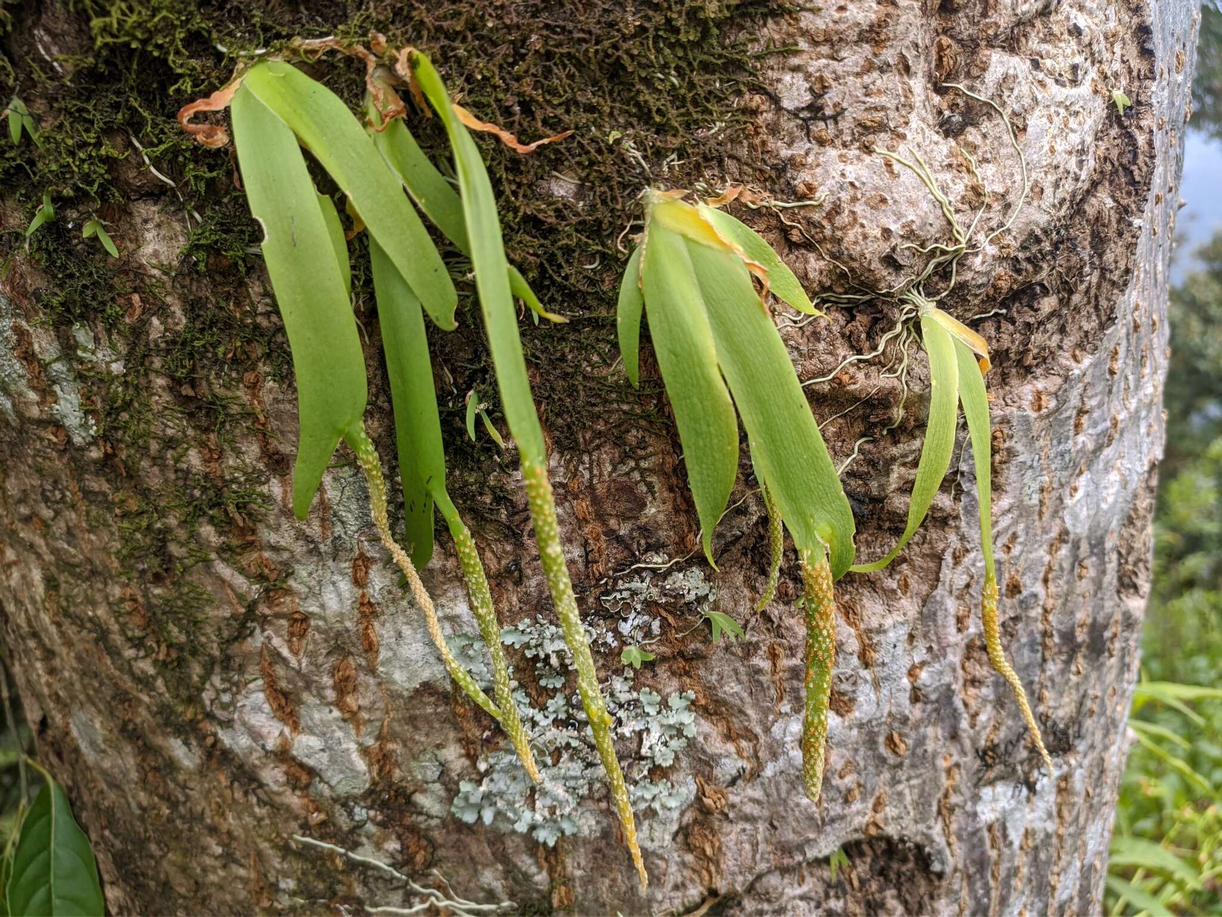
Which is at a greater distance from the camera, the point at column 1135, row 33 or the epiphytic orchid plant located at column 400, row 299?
Checking the point at column 1135, row 33 against the epiphytic orchid plant located at column 400, row 299, the farther from the camera turns out to be the point at column 1135, row 33.
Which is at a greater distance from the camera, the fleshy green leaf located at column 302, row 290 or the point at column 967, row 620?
Checking the fleshy green leaf located at column 302, row 290 against the point at column 967, row 620, the farther from the camera turns out to be the point at column 967, row 620.
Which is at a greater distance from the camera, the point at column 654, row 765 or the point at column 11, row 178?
Checking the point at column 654, row 765 against the point at column 11, row 178, the farther from the camera turns out to be the point at column 654, row 765.
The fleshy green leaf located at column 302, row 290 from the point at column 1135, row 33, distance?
The direct distance between the fleshy green leaf located at column 302, row 290 and the point at column 1135, row 33 works out to 25.1 cm.
